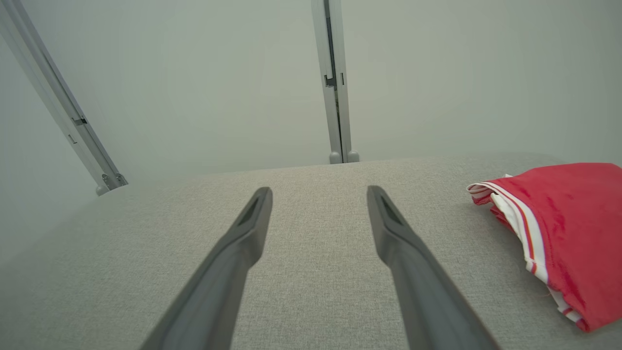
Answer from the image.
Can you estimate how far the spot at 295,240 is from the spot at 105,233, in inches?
14.3 in
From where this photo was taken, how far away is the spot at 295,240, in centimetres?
32.6 cm
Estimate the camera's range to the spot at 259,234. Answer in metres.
0.087 m
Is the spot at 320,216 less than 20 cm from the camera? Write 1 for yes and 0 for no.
0
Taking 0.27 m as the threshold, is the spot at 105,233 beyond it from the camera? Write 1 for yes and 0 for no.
1
